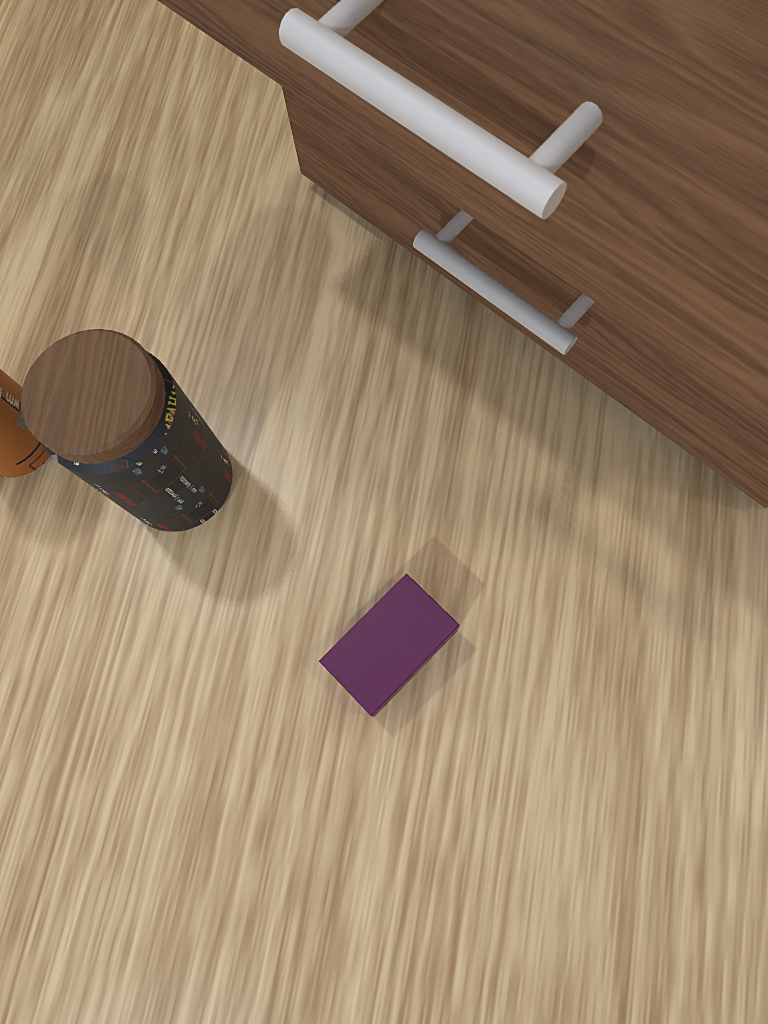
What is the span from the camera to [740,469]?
15.58 inches

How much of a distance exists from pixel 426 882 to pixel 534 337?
0.318m

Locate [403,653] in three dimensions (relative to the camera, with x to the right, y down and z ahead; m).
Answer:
(0.010, 0.075, 0.380)

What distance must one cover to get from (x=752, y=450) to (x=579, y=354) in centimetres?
10.9

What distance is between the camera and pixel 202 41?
0.544m

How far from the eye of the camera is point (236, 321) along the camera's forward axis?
18.67 inches

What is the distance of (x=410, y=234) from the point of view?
0.450m

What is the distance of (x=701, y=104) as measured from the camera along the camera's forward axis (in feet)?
0.586

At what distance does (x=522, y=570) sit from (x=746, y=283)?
0.231m

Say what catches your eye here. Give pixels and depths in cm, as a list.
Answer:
- block (389, 645): 38.1 cm

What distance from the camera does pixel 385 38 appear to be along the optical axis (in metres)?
0.240

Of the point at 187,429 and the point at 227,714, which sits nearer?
the point at 187,429

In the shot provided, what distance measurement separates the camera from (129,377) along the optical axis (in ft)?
1.049

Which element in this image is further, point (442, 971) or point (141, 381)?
point (442, 971)

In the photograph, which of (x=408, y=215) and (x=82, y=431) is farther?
(x=408, y=215)

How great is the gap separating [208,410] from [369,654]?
192mm

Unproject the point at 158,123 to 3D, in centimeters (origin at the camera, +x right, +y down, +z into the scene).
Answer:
(-16.6, -28.6, 52.4)

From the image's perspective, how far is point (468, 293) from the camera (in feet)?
1.497
